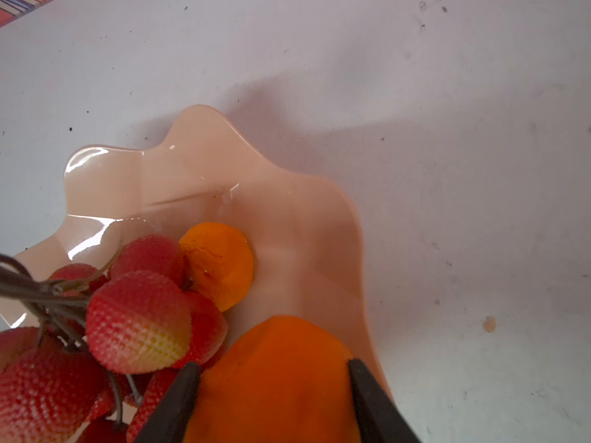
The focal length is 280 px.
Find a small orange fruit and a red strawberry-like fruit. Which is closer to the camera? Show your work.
Small orange fruit: pixel (216, 248), depth: about 16.8 cm
Red strawberry-like fruit: pixel (137, 317), depth: about 10.4 cm
Depths: 10.4 < 16.8
Answer: red strawberry-like fruit
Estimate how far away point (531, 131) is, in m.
0.167
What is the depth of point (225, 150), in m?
0.170
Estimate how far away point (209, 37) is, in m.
0.265
